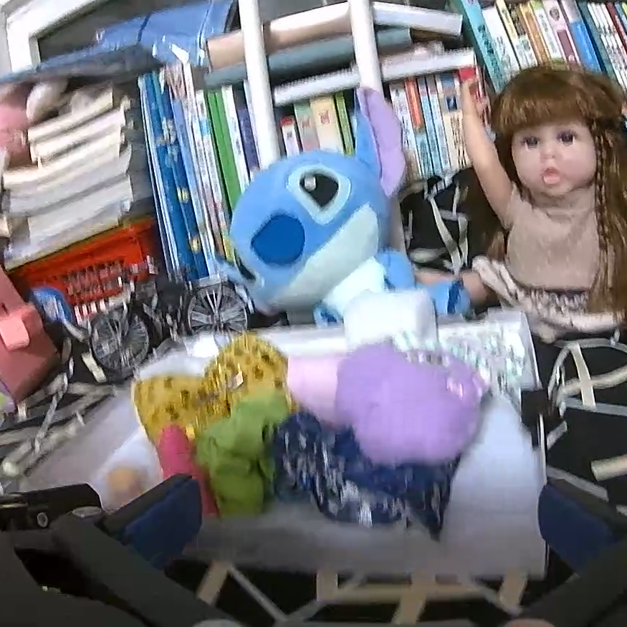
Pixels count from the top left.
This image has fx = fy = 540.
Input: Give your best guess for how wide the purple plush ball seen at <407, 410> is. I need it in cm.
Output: That'd be about 7.3 cm.
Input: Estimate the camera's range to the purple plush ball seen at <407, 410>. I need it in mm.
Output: Around 245 mm.
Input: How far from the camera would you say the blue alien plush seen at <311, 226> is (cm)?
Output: About 39.5 cm from the camera.
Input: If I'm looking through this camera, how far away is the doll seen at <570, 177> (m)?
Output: I'd say 0.357 m.
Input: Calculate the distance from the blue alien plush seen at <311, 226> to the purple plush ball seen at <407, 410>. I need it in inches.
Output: ~8.0 in
